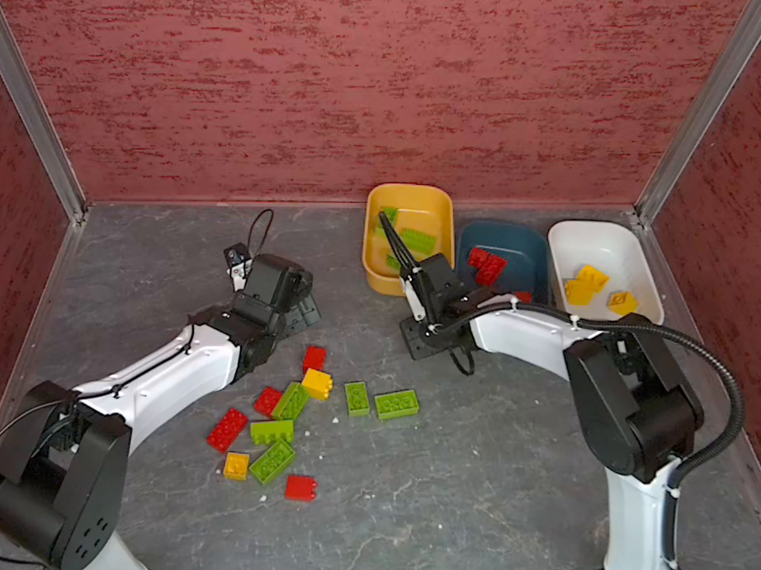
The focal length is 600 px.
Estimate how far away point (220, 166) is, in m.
1.194
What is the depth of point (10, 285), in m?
1.036
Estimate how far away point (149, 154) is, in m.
1.174
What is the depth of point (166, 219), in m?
1.219
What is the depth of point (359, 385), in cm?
95.9
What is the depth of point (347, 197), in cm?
126.7
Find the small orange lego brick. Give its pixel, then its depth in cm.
(236, 467), 88.3 cm
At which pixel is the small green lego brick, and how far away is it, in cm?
(357, 397), 94.7 cm
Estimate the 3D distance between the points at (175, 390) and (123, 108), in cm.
71.6
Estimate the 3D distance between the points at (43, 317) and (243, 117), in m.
0.528
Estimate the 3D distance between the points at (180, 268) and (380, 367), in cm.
42.8
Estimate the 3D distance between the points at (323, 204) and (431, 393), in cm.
48.6
